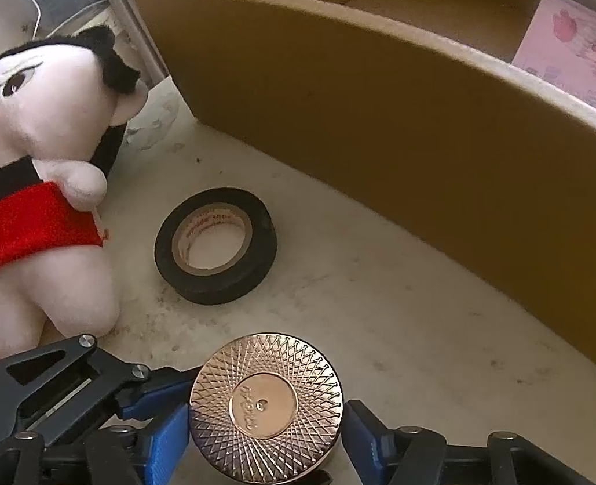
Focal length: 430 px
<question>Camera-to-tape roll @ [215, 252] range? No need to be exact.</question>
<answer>~22 cm</answer>
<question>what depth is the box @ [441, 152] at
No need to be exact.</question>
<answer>~16 cm</answer>
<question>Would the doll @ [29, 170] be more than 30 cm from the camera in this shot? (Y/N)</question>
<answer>N</answer>
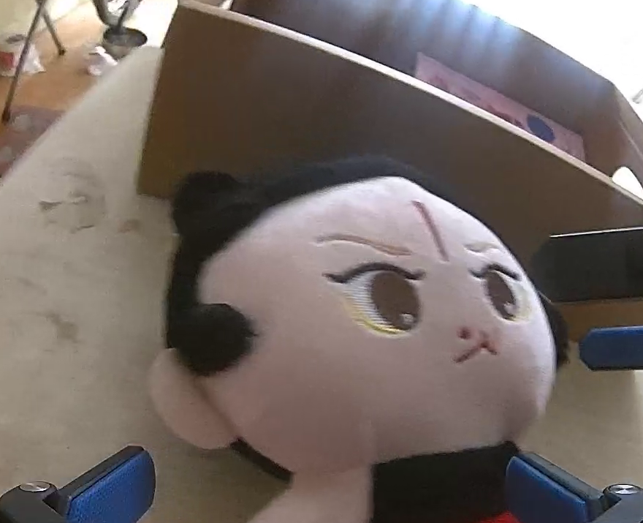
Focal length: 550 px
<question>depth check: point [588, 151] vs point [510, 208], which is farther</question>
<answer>point [588, 151]</answer>
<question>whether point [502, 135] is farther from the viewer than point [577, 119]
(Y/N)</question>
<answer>N</answer>
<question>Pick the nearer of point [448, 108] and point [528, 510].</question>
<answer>point [528, 510]</answer>
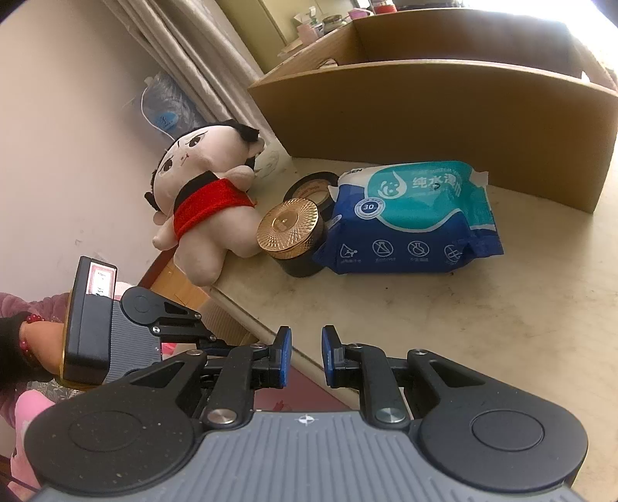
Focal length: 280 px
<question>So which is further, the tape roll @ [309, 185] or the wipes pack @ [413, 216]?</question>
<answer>the tape roll</answer>
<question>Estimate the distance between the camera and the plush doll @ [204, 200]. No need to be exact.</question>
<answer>~26 cm</answer>
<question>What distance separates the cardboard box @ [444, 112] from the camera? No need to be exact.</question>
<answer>~18 cm</answer>
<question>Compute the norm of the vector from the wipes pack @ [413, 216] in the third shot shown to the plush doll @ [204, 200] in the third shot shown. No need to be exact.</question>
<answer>~19 cm</answer>
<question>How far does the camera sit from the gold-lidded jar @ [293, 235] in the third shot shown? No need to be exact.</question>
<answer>~22 cm</answer>
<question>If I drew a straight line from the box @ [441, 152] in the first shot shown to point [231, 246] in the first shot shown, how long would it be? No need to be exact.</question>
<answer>~11 cm</answer>
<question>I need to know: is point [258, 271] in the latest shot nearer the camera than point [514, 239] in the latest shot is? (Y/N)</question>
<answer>N</answer>
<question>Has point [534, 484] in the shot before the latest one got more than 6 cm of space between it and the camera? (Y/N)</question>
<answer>Y</answer>
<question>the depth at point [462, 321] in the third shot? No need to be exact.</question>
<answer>~17 cm</answer>
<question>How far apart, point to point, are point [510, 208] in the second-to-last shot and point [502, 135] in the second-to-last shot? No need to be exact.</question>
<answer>~4 cm</answer>
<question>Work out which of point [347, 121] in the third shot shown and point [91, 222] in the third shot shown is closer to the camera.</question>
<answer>point [347, 121] in the third shot shown</answer>
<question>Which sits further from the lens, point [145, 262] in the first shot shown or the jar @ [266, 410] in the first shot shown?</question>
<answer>point [145, 262] in the first shot shown</answer>
